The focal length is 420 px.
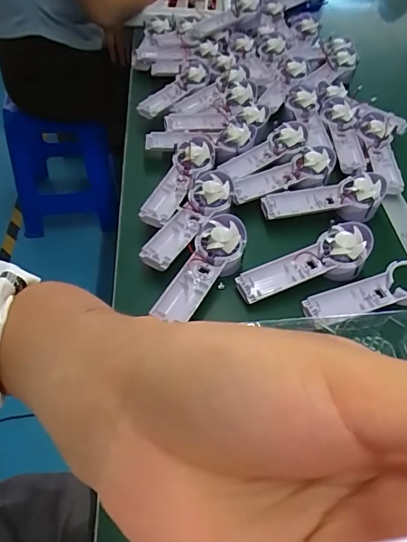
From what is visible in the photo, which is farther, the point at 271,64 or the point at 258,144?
the point at 271,64

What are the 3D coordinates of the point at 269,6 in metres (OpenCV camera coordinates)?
(0.156, -0.630, 1.017)

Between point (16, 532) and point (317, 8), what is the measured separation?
1.27m

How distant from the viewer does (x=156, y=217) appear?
55.9cm

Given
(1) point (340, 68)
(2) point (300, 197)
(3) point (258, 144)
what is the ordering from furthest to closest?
(1) point (340, 68)
(3) point (258, 144)
(2) point (300, 197)

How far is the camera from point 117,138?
1355 millimetres

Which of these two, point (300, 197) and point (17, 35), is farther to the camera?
point (17, 35)

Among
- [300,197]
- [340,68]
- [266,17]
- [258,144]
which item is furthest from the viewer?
[266,17]

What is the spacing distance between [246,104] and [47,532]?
0.67 metres

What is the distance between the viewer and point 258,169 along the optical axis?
647 mm

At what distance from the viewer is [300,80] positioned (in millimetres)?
824

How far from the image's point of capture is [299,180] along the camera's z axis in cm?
62.8

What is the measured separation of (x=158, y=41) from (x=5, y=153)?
1.33 m

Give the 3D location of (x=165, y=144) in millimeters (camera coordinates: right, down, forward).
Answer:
(-60, -199, 663)

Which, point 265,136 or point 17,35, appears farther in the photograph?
point 17,35

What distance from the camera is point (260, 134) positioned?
0.69 meters

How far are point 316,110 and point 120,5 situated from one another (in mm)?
677

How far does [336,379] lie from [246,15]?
0.98 m

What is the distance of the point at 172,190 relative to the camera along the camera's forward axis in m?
0.61

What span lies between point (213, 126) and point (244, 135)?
2.48 inches

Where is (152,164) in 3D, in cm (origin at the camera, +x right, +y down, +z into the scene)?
(-8.4, -17.5, 69.6)

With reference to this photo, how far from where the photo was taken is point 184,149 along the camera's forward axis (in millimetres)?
637

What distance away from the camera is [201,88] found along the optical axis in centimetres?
78.8
